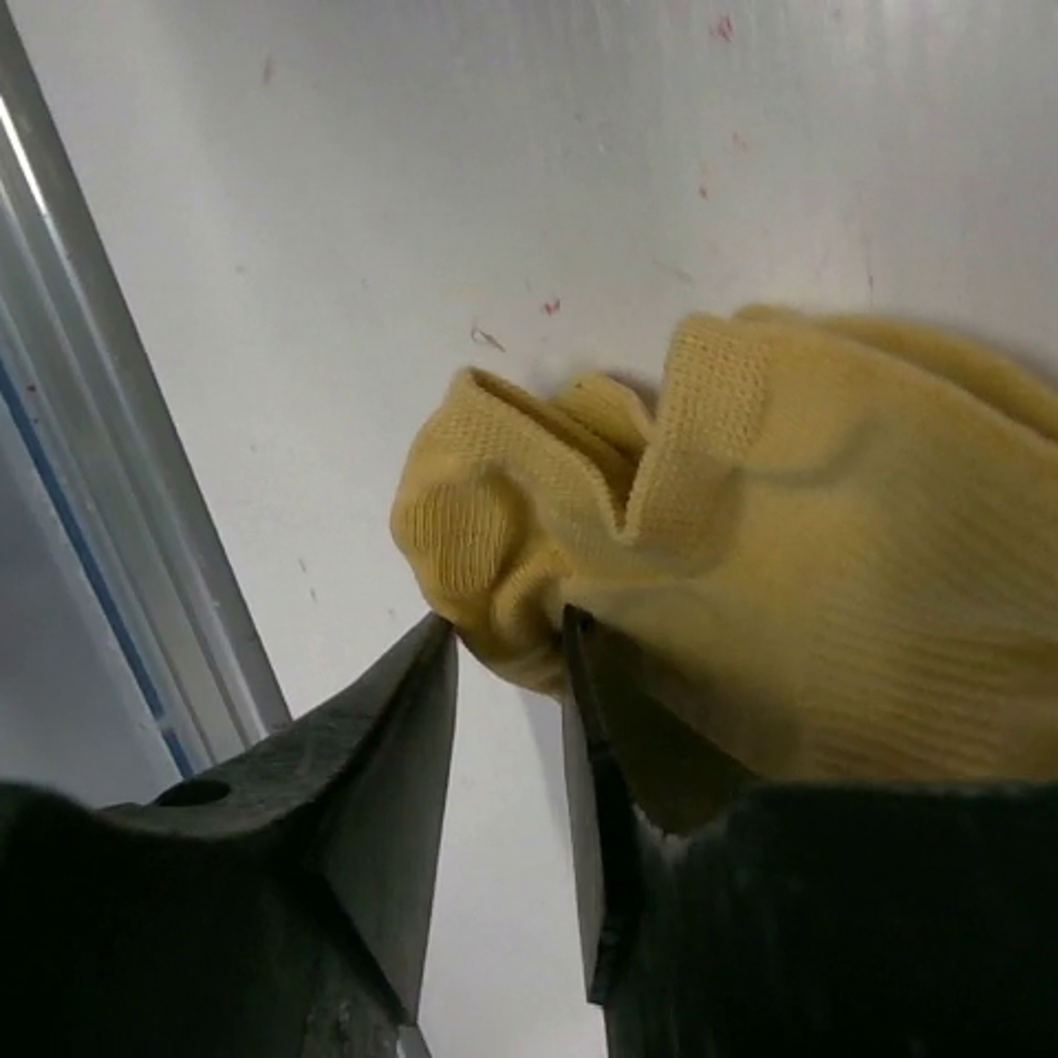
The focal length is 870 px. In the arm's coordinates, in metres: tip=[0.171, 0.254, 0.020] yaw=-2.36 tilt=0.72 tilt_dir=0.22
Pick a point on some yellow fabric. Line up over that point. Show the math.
Yellow fabric: pixel (904, 563)
Where the gripper would land: (507, 632)
Offset right in the image ~ 0.060 m
Offset up in the image ~ 0.038 m
Image right, in the arm's axes = (cos(yaw), sin(yaw)) = (cos(-2.36), sin(-2.36)) = (-0.710, -0.704)
Image up, in the arm's axes = (-sin(yaw), cos(yaw)) = (0.704, -0.710)
Move = offset right * image right + offset up * image up = 0.060 * (-0.710, -0.704) + 0.038 * (0.704, -0.710) = (-0.016, -0.069) m
New position = tip + move = (0.171, 0.254) + (-0.016, -0.069) = (0.155, 0.185) m
Distance to move = sqrt((-0.016)**2 + (-0.069)**2) = 0.071 m
Already lined up (within 0.02 m)? 0.071 >= 0.02, so no
